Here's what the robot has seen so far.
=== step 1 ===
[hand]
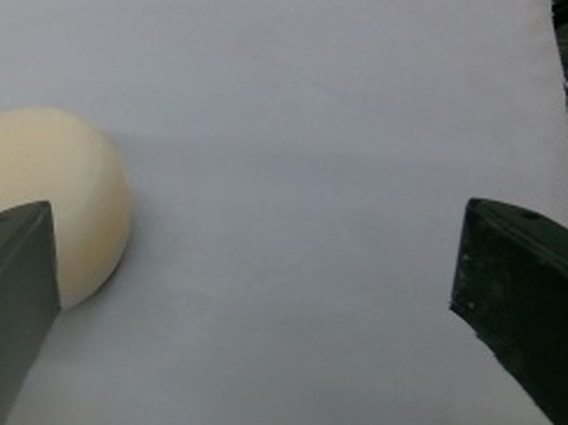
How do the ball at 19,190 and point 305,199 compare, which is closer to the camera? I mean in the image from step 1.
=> ball at 19,190
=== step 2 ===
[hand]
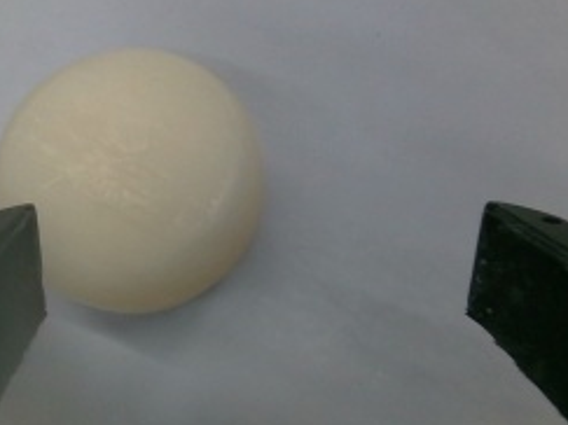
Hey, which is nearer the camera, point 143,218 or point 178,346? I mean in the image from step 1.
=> point 178,346
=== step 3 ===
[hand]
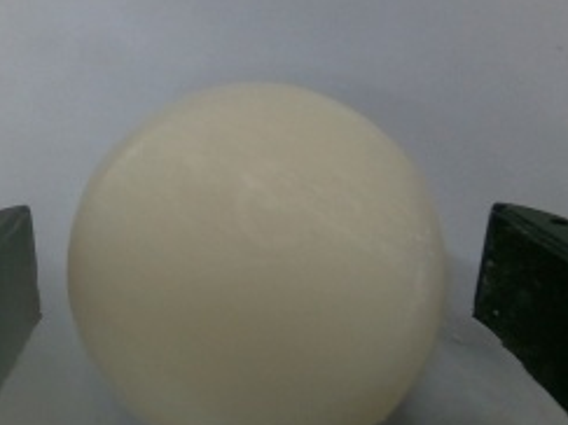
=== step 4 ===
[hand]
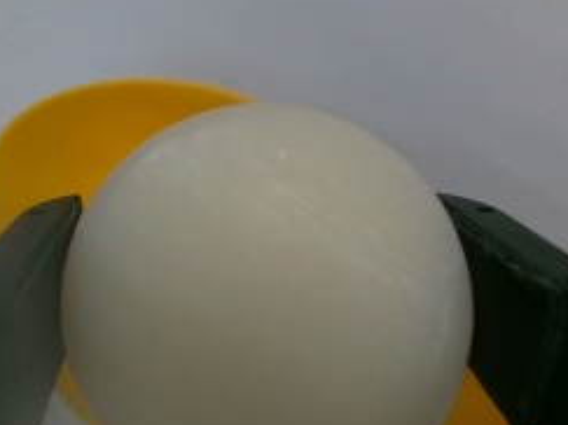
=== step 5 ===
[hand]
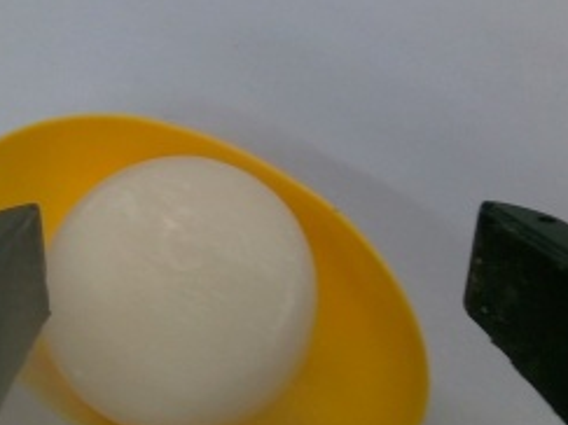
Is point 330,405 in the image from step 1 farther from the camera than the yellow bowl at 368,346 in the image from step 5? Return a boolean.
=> True
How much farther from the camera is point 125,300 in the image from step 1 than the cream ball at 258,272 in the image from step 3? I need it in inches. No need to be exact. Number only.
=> 3
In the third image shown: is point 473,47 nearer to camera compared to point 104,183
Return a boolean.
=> False
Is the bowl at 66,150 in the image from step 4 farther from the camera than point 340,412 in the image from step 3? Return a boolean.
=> True
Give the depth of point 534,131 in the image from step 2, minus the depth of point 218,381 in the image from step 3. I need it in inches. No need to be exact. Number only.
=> 3
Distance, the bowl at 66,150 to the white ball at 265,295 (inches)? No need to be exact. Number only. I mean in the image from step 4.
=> 3
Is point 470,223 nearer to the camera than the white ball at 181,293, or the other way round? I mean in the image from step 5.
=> white ball at 181,293
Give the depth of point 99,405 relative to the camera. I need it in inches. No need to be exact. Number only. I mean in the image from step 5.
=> 4
